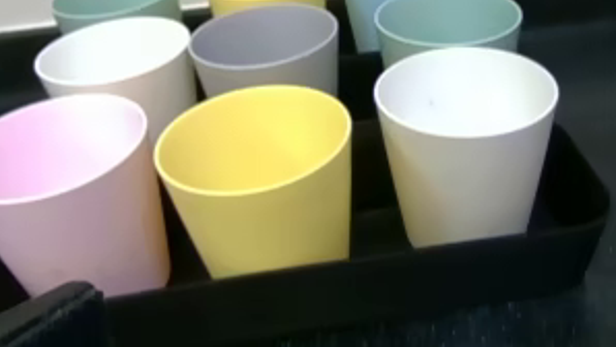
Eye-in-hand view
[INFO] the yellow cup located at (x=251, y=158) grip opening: 6.4 centimeters
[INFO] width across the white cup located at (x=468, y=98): 6.3 centimeters
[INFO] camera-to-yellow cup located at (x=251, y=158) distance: 28.7 centimeters
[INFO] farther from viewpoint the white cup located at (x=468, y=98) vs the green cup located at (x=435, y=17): The green cup
